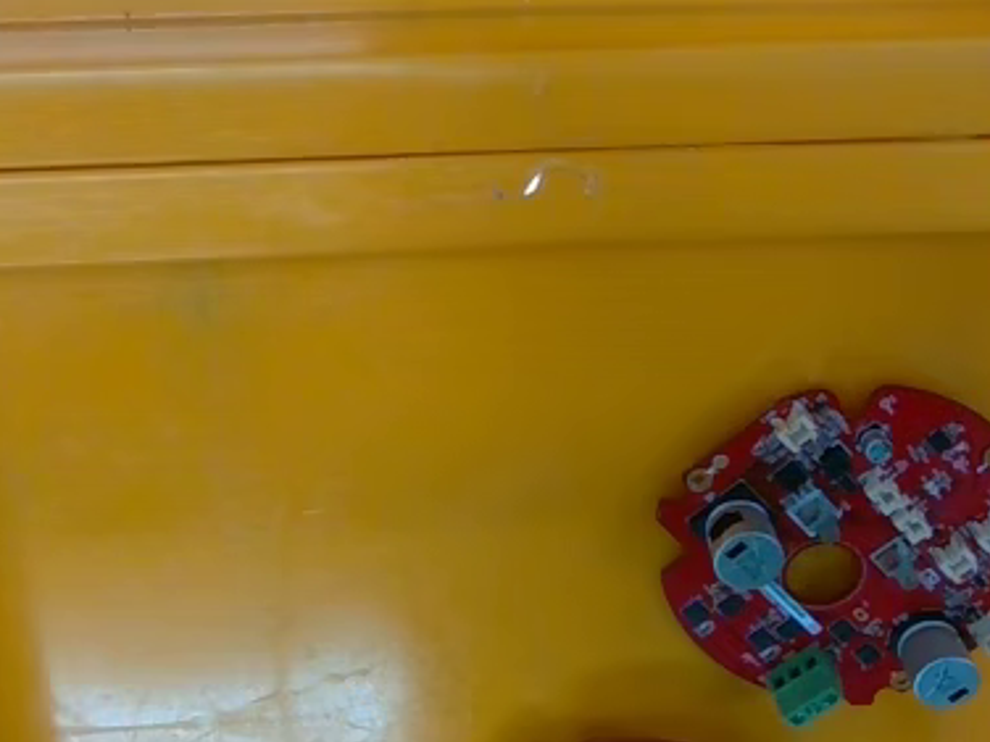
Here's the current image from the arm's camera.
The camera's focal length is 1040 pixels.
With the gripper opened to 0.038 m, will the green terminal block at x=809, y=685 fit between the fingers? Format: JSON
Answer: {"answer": true}
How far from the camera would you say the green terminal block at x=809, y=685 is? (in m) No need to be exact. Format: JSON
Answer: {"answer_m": 0.26}
